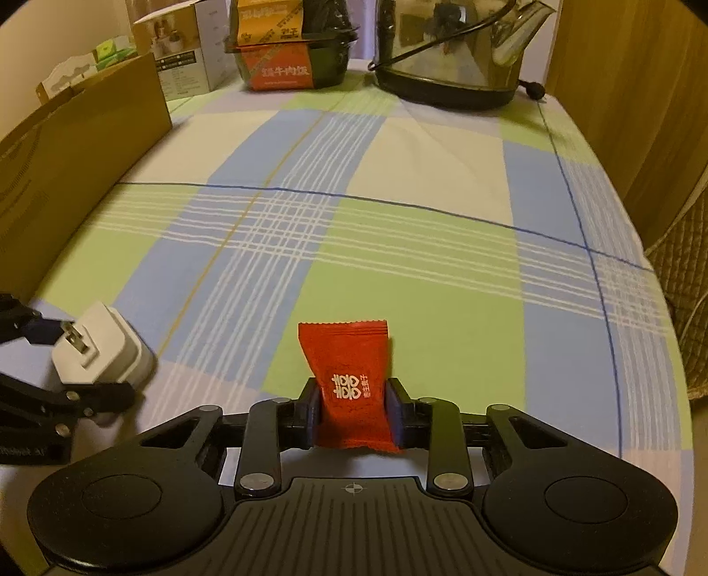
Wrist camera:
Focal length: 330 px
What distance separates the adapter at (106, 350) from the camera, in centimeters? 15.1 cm
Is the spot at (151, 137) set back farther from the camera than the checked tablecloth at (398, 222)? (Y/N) Y
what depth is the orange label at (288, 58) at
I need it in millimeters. 359 mm
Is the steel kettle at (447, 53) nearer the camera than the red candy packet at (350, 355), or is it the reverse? the red candy packet
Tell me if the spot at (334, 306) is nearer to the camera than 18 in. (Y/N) Y
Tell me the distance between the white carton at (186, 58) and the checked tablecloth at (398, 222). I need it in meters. 0.487 m
